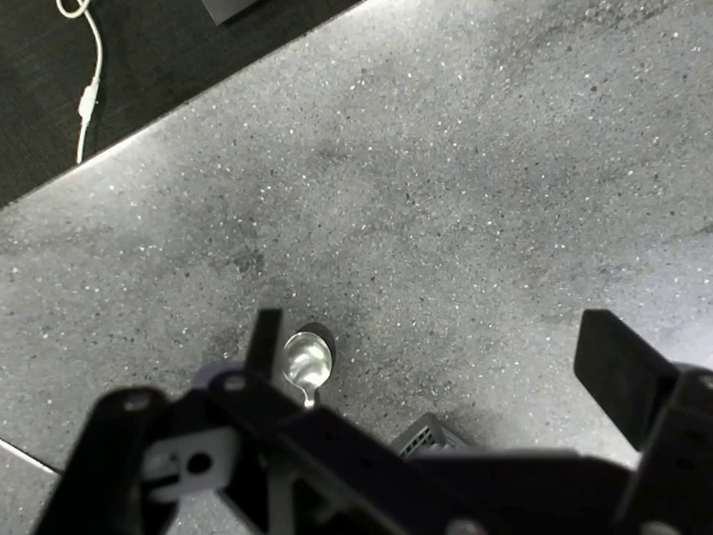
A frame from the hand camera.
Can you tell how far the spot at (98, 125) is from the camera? 137.0 cm.
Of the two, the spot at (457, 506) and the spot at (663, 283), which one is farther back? The spot at (663, 283).
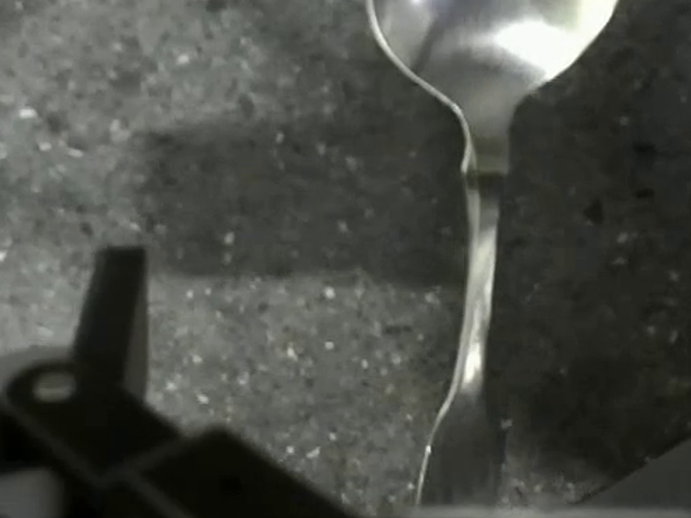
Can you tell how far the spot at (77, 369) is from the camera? 11.8 cm.
